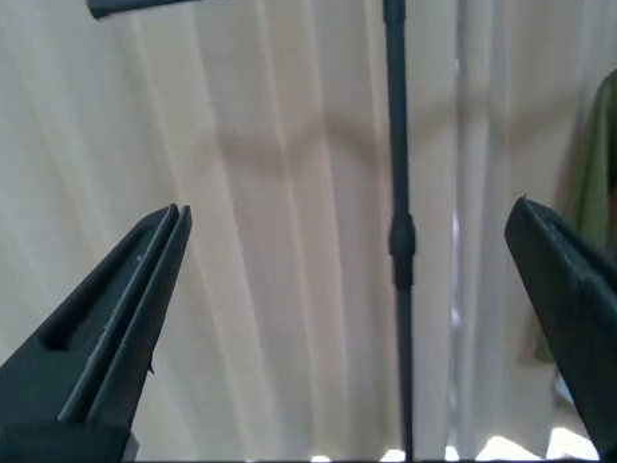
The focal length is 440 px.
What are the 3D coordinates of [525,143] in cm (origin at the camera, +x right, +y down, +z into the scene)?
(35.7, -14.5, 70.4)

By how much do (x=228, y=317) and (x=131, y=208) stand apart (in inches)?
11.17

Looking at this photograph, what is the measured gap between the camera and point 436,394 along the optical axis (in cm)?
95.7

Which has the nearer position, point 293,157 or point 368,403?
point 293,157

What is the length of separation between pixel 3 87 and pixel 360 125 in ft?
1.832

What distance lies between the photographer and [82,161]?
2.374ft

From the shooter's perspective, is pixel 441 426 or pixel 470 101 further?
pixel 441 426

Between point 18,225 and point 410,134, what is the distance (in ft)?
2.318

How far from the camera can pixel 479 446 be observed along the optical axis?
103.8 centimetres

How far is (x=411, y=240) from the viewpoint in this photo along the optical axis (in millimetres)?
516

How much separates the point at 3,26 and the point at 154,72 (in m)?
0.221

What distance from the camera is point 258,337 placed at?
2.946 feet

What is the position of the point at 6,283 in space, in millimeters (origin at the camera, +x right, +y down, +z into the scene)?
(-582, 99, 832)

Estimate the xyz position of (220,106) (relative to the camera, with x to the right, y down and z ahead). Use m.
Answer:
(-0.138, -0.197, 0.685)

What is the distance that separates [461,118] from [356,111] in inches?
6.63

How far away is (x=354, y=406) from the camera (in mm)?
987

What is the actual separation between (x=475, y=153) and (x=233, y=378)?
676mm

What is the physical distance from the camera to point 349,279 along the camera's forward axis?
2.729 ft

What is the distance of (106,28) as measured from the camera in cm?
63.1

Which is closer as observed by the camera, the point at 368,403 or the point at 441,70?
the point at 441,70

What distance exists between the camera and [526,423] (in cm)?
100.0
